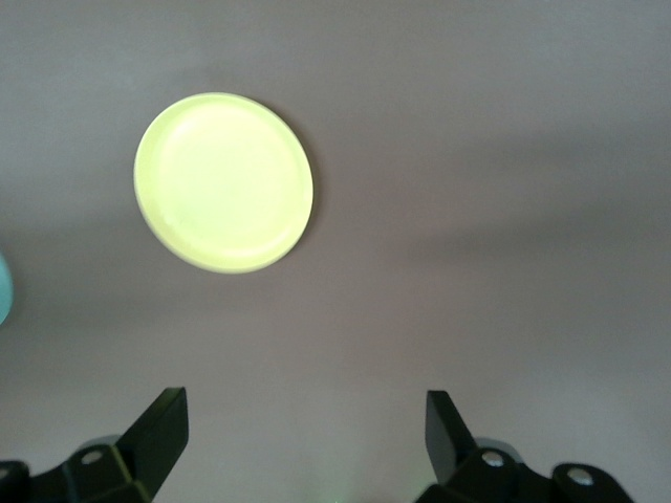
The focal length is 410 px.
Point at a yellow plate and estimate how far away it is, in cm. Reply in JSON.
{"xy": [224, 178], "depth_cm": 43.0}
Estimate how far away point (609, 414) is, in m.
0.527
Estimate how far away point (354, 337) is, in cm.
50.0
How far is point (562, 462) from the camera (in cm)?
55.9
